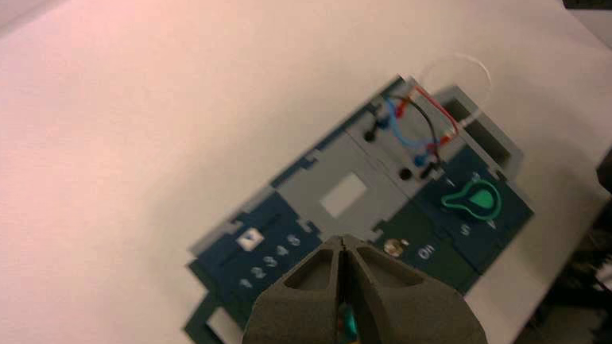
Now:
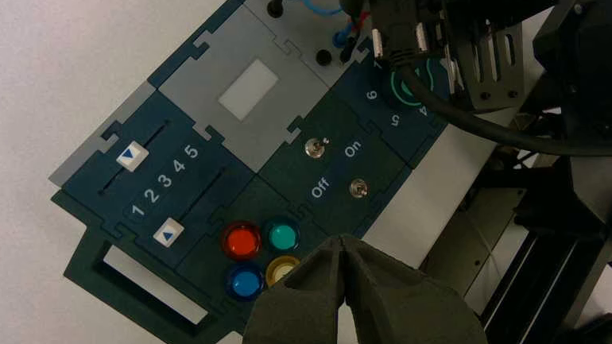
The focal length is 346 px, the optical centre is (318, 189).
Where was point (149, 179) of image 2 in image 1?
[260, 259]
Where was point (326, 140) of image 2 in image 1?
[405, 241]
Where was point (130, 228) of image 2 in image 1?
[238, 297]
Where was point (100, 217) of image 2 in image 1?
[218, 285]
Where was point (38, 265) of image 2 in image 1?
[151, 320]
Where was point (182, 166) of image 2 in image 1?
[286, 251]
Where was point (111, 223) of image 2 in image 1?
[225, 292]
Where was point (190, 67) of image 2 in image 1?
[301, 175]
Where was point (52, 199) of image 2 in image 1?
[190, 266]
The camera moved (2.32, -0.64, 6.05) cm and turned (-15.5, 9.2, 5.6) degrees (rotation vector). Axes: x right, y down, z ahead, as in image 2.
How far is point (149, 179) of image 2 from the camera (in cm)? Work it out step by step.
Match in image 1: (260, 259)
Lens distortion: small
Corrected for the turn = (260, 259) rotated by (15.5, -9.2, -5.6) degrees = (205, 173)
Shift in x = 205 - 149 = 56 px
Pixels from centre = 205 - 318 = -113 px
Depth = (focal length · move right - pixels from centre · move ahead) / shift = (346 · 2.32 - (-113) · 6.05) / 56 = (802.72 - (-683.65)) / 56 = 1486.37 / 56 = 26.5 cm
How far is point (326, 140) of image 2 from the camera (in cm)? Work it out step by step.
Match in image 1: (405, 241)
Lens distortion: small
Corrected for the turn = (405, 241) rotated by (15.5, -9.2, -5.6) degrees = (347, 141)
Shift in x = 347 - 326 = 21 px
Pixels from centre = 347 - 318 = 29 px
Depth = (focal length · move right - pixels from centre · move ahead) / shift = (346 · 2.32 - 29 · 6.05) / 21 = (802.72 - 175.45) / 21 = 627.27 / 21 = 29.9 cm
